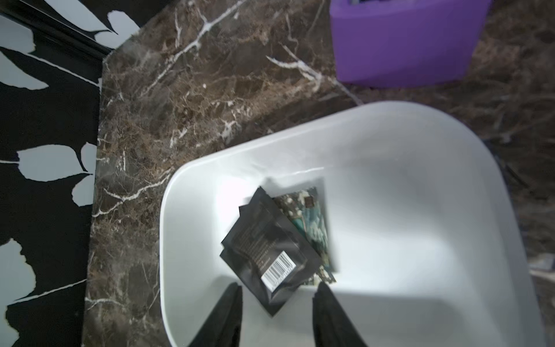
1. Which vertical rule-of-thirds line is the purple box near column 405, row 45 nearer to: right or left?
Right
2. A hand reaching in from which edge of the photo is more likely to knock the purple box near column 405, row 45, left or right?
Right
